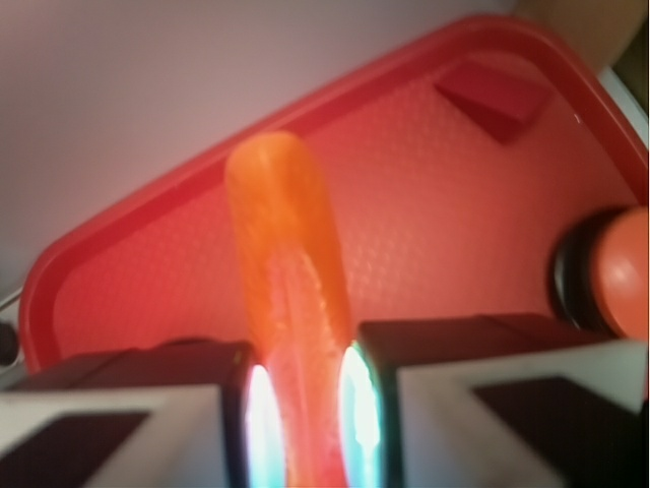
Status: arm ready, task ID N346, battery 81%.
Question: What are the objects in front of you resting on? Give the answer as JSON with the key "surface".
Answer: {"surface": "a red tray with a raised rim"}

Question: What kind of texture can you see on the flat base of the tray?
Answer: The base of the tray has a fine, repeating bumpy texture.

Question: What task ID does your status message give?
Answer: The task ID is N346.

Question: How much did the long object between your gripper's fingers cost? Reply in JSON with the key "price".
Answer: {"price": "can't tell from the photo"}

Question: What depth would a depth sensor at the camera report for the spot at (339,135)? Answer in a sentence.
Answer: From the lens, the spot at (339,135) is about 216 mm away.

